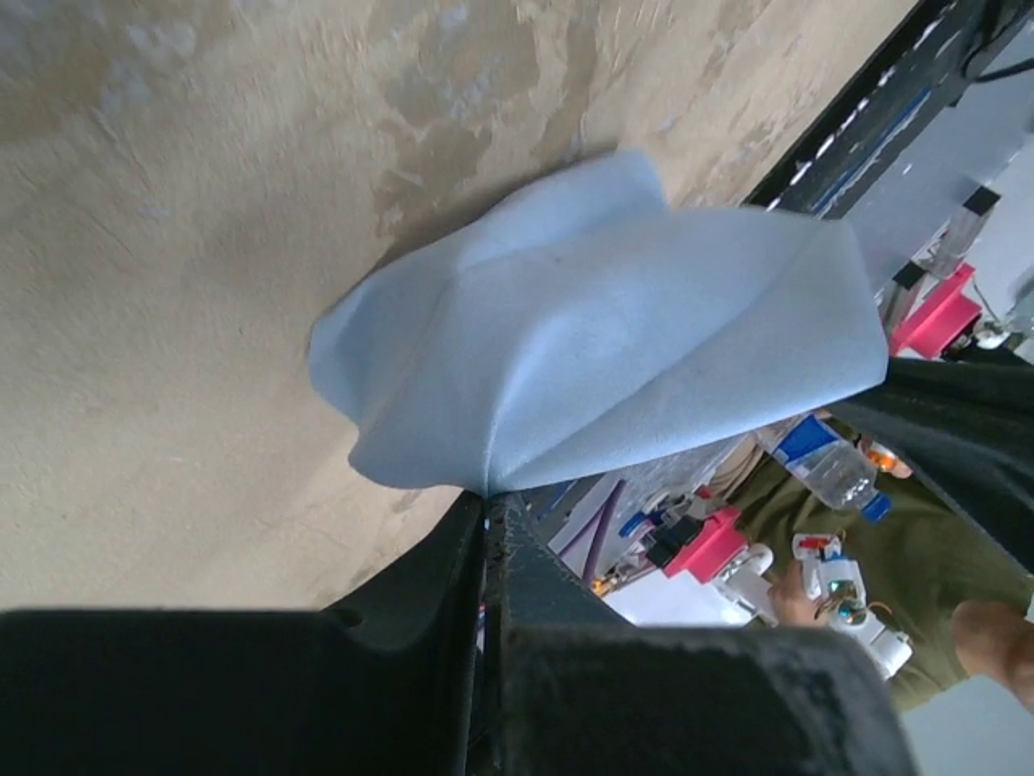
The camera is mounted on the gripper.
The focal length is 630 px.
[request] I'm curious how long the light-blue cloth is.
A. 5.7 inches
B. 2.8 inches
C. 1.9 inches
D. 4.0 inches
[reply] A
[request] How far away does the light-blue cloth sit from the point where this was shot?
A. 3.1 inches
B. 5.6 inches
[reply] B
